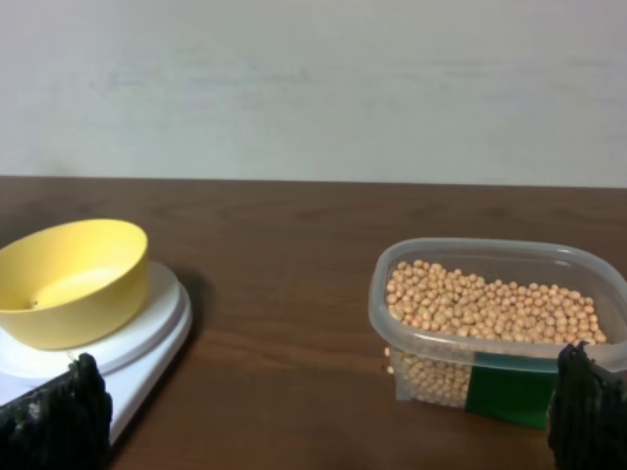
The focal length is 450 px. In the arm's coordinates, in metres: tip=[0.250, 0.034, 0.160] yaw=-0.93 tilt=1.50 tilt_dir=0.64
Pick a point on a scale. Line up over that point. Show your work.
Scale: pixel (3, 368)
Going straight down, the gripper lands: below the picture
Gap right in the picture ≈ -0.235 m
Gap up in the picture ≈ 0.164 m
Picture right, in the arm's axes = (cos(yaw), sin(yaw)) = (cos(-0.93), sin(-0.93)) = (0.598, -0.802)
Picture up, in the arm's axes = (-sin(yaw), cos(yaw)) = (0.802, 0.598)
Move = gap right × picture right + gap up × picture up = -0.235 × (0.598, -0.802) + 0.164 × (0.802, 0.598) = (-0.009, 0.287) m
Goal = tip + move = (0.250, 0.034) + (-0.009, 0.287) = (0.241, 0.321) m
Distance to move = √((-0.009)² + 0.287²) = 0.287 m
Lined up before moving (within 0.02 m)? 0.287 ≥ 0.02, so no
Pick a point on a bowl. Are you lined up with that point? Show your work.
Bowl: pixel (58, 287)
Going straight down, the gripper lands: below the picture
Gap right in the picture ≈ -0.221 m
Gap up in the picture ≈ 0.229 m
Picture right, in the arm's axes = (cos(yaw), sin(yaw)) = (cos(-0.93), sin(-0.93)) = (0.598, -0.802)
Picture up, in the arm's axes = (-sin(yaw), cos(yaw)) = (0.802, 0.598)
Move = gap right × picture right + gap up × picture up = -0.221 × (0.598, -0.802) + 0.229 × (0.802, 0.598) = (0.052, 0.314) m
Goal = tip + move = (0.250, 0.034) + (0.052, 0.314) = (0.302, 0.348) m
Distance to move = √(0.052² + 0.314²) = 0.318 m
Lined up (within 0.02 m)? 0.318 ≥ 0.02, so no
